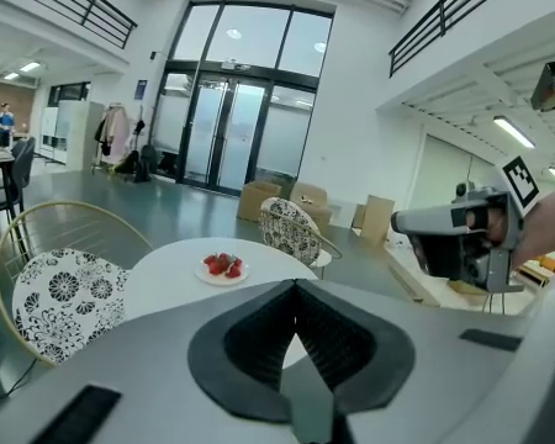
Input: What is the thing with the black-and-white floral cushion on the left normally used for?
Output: Sitting on
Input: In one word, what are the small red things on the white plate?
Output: Strawberries
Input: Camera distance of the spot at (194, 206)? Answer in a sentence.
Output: I'd estimate 3.02 m.
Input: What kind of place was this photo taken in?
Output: It was taken indoors, in a bright, high-ceilinged room with tall glass doors.
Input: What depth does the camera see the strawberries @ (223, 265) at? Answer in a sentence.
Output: The camera is 0.49 m from the strawberries @ (223, 265).
